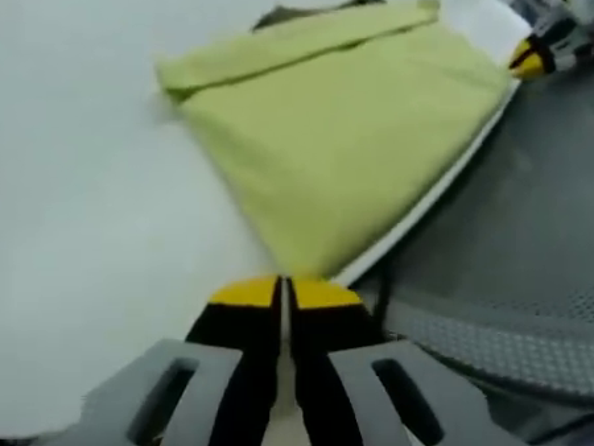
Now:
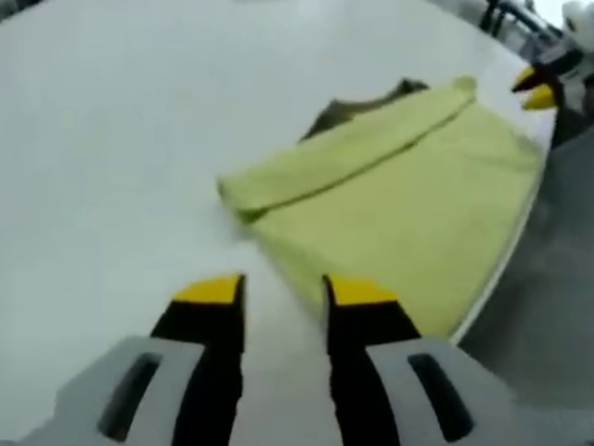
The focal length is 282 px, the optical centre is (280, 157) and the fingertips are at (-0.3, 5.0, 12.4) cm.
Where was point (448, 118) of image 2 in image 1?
[400, 28]
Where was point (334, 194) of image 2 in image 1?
[266, 81]
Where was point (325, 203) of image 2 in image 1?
[256, 88]
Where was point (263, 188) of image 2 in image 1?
[194, 69]
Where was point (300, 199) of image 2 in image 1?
[230, 82]
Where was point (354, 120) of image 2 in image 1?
[294, 20]
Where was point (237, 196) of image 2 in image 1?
[169, 76]
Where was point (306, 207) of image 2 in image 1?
[237, 91]
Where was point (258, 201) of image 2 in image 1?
[188, 81]
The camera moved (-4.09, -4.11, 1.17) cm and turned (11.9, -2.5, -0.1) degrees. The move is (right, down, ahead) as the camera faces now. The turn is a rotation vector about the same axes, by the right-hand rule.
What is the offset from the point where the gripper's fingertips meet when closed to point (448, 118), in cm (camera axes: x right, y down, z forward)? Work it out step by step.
Same point in image 1: (400, 28)
Lens distortion: too large to triangulate
Estimated depth ≈ 28.0 cm
Right of the camera ≈ 19.2 cm
Down from the camera ≈ -4.5 cm
Offset = (right, down, depth) - fingertips = (19.2, -4.5, 28.0) - (-0.3, 5.0, 12.4) = (19.5, -9.5, 15.6) cm
Between the fingers? no
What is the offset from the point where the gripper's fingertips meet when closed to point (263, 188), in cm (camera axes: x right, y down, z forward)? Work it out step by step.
Same point in image 1: (194, 69)
Lens distortion: small
Corrected for the turn = (194, 69) rotated by (-11.9, 2.5, 0.1) degrees = (211, 131)
Parallax in y = 131 - 188 = -57 px
Pixels from centre = 131 - 157 = -26 px
Depth = (focal length * move down - pixels from centre * move ahead) / parallax = (282 * (-4.11) - (-26) * 1.17) / (-57) = (-1159.02 - (-30.42)) / (-57) = -1128.6 / (-57) = 19.8 cm
Right of the camera = (x - centre x) * depth / focal length = (263 - 280) * 19.8 / 282 = -1.2 cm
Down from the camera = (y - centre y) * depth / focal length = (188 - 157) * 19.8 / 282 = 2.2 cm
Offset = (right, down, depth) - fingertips = (-1.2, 2.2, 19.8) - (-0.3, 5.0, 12.4) = (-0.9, -2.8, 7.4) cm
Between the fingers? no
